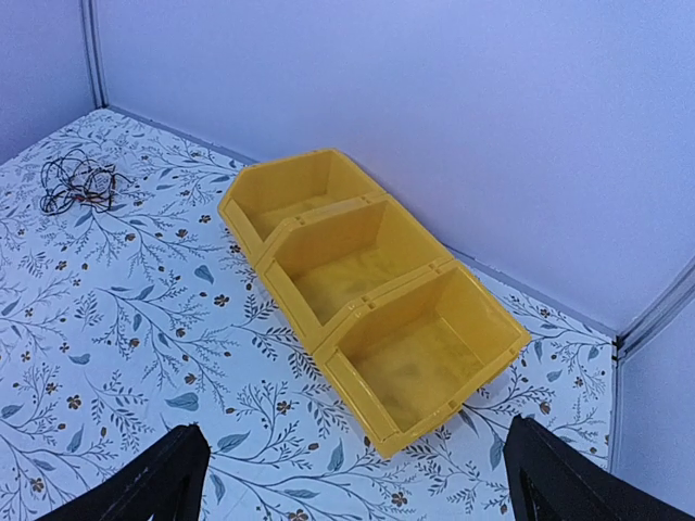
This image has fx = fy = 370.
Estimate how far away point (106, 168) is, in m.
0.53
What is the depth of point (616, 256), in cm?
41.4
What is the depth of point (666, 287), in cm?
39.3
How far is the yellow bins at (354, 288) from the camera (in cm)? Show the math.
Actual size ≈ 18.1 cm
Edges: (294, 332), (431, 234)
Size in the image = √((431 − 294)² + (332 − 234)²) = 168 px
Depth = focal length × actual size / size in the image = 370 × 18.1 / 168 = 39.9 cm
